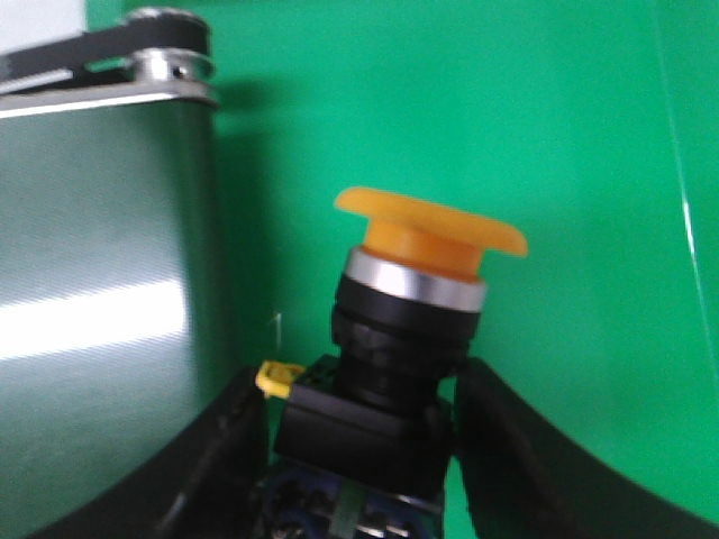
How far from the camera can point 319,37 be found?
21.5 cm

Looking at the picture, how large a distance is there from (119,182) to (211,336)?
0.051 metres

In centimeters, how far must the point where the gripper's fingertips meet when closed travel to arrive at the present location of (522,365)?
11.3

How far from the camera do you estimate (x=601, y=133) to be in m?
0.219

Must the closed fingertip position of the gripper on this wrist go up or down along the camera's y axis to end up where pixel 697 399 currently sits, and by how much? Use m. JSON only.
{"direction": "down", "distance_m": 0.023}

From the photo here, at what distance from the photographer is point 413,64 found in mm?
218

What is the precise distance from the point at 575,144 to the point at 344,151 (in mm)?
91

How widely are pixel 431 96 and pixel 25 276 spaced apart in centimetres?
15.3

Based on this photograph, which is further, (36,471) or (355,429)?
(36,471)

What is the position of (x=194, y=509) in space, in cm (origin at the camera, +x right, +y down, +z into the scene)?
(-1.9, 3.1, 6.7)

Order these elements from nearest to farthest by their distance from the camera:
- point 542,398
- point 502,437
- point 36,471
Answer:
point 502,437 < point 36,471 < point 542,398

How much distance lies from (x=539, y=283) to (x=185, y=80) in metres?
0.145

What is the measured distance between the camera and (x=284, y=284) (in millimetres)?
208

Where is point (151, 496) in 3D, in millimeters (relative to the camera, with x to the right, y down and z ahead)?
(-26, 31, 71)

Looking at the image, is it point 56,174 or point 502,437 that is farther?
point 56,174

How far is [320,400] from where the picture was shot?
0.105 metres

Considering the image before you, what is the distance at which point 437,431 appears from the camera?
0.304 feet

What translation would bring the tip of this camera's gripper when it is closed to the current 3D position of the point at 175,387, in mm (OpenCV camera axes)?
(-54, 5, 42)

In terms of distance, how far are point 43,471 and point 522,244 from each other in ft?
0.459

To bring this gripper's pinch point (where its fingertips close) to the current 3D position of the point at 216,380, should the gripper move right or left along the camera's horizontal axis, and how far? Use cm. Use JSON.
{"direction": "left", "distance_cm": 4.3}

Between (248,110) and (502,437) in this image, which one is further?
(248,110)

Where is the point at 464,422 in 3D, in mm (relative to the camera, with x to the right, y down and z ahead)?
(17, 26, 87)

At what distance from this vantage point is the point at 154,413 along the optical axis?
0.157 metres

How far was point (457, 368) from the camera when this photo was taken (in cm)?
11.3

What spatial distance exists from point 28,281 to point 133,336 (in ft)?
0.105

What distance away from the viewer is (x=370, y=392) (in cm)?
10.7

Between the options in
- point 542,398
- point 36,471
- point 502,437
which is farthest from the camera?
point 542,398
